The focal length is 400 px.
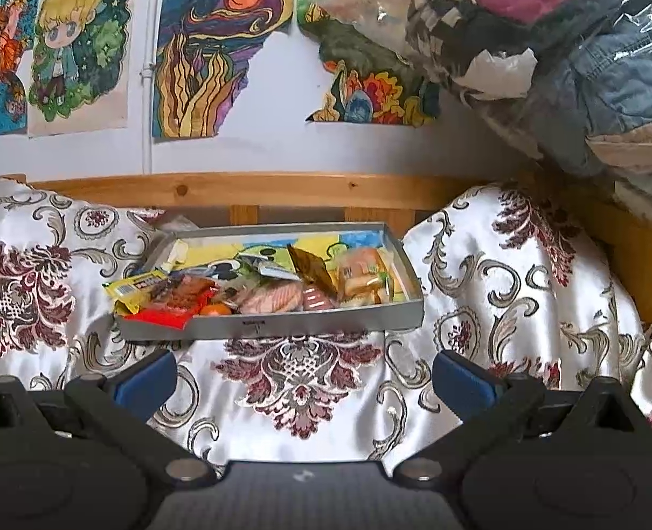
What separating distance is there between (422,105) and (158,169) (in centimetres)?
49.6

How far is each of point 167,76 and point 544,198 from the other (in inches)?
26.03

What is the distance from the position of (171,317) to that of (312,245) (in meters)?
0.278

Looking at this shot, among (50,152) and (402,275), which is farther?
(50,152)

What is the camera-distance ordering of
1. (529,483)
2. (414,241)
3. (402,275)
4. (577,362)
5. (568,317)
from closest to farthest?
(529,483) → (577,362) → (568,317) → (402,275) → (414,241)

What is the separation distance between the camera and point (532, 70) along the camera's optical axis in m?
0.360

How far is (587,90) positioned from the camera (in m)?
0.322

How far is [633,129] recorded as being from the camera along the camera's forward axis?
0.292 meters

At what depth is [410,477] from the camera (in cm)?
5.5

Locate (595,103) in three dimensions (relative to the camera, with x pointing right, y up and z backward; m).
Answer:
(0.281, 0.162, -0.319)

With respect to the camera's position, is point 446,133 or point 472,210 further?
point 446,133

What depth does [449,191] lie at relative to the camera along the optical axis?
0.637 meters

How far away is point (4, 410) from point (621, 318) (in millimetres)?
484

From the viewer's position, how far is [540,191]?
20.42 inches

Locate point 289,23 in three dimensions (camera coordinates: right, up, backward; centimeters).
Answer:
(-6.0, 42.6, -61.2)

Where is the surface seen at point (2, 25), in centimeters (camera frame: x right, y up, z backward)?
(-73.3, 55.0, -55.9)

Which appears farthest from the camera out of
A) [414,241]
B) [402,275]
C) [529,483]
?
[414,241]

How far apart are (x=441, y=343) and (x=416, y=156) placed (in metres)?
0.396

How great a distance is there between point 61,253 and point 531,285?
0.561 meters

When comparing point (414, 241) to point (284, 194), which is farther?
point (284, 194)

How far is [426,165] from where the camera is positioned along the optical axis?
27.19 inches

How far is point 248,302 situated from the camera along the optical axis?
0.437 metres

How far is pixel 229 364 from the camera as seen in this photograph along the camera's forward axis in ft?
1.252
